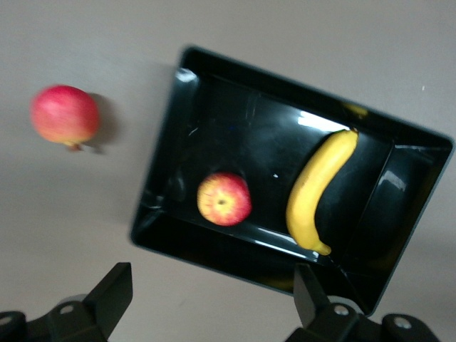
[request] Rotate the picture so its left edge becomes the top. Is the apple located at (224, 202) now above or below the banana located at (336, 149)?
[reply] Above.
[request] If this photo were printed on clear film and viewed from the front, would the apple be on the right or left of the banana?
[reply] Left.
